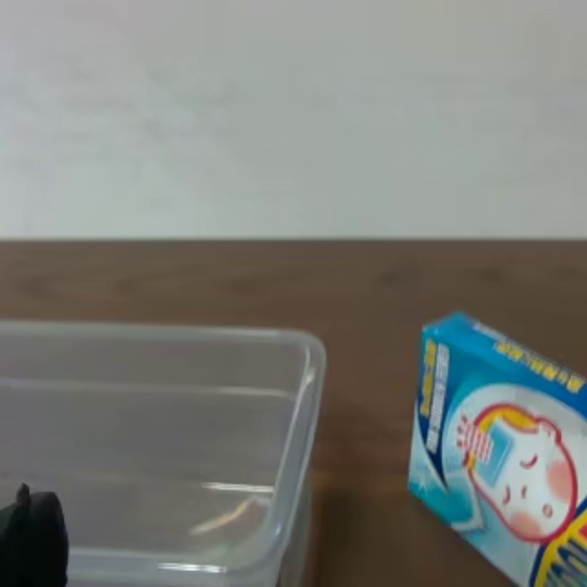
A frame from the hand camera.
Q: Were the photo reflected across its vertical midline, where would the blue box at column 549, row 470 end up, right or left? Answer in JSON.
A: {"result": "left"}
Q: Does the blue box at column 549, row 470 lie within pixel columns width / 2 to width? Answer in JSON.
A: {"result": "yes"}
